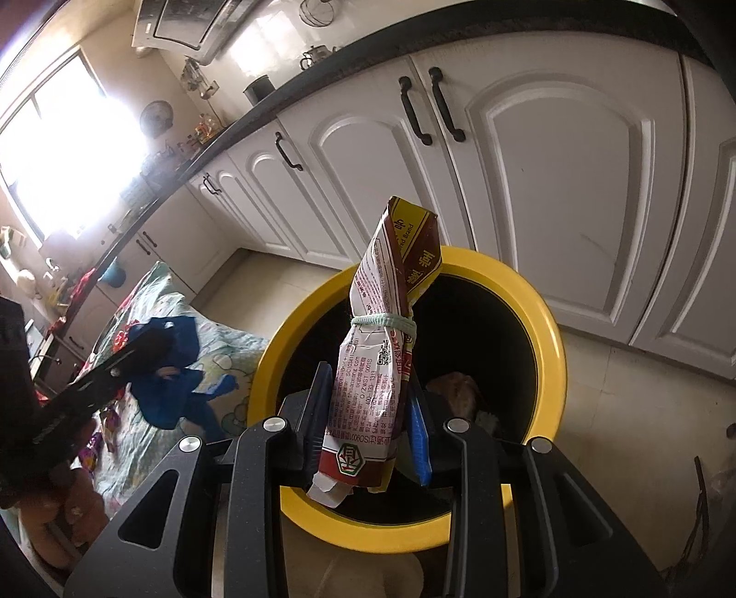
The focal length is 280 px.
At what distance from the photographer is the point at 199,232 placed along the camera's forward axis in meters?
1.52

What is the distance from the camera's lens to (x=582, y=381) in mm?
518

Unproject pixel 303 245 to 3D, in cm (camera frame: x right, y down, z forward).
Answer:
(-24.8, -22.6, 109.9)

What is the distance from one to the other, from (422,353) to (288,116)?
1.932 ft

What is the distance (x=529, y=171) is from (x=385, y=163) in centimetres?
28.3

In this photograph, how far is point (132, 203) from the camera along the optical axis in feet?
4.65

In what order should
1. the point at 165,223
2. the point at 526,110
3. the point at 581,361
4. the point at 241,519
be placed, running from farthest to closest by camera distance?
the point at 165,223, the point at 581,361, the point at 526,110, the point at 241,519

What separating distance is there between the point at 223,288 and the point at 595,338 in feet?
6.22

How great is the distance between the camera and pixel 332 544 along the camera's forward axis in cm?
13.3

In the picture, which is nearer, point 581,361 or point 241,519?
point 241,519

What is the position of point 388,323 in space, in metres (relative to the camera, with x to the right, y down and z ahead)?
(0.009, 0.008, 0.109)

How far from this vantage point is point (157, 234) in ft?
4.34

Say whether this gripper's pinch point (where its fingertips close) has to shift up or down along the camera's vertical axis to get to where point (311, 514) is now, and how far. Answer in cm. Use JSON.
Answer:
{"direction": "down", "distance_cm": 11.4}

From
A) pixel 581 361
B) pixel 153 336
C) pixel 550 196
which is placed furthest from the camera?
pixel 581 361

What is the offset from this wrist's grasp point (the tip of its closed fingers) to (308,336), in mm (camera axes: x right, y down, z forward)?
(-63, 0, 173)

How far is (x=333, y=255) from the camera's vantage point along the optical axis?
1.02 meters

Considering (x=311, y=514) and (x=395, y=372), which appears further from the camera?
(x=311, y=514)

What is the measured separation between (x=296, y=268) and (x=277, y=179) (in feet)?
2.10

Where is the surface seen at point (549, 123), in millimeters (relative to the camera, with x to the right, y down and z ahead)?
(247, -240, 260)

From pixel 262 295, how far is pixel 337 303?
119.4 centimetres

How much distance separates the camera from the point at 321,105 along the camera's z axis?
0.47 metres

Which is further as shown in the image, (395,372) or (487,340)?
(487,340)

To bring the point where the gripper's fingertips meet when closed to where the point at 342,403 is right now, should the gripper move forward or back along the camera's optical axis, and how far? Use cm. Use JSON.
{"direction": "back", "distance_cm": 2.6}

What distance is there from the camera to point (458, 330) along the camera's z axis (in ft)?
1.01

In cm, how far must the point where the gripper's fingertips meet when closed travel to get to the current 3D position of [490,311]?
16.8

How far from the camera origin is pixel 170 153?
1549 millimetres

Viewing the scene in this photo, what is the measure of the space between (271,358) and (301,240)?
0.87 meters
